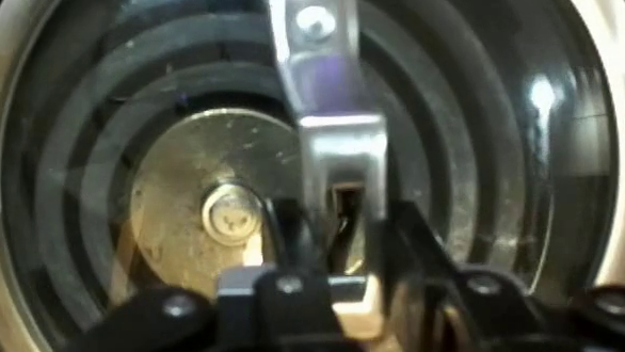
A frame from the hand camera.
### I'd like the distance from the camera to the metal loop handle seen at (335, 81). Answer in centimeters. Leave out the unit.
17.0

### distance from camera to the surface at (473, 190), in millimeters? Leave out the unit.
205

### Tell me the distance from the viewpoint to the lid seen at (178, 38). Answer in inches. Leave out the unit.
7.5

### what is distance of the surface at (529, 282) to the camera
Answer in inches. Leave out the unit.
8.4

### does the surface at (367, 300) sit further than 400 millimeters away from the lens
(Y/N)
N

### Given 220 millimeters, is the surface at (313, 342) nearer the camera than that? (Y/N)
Y

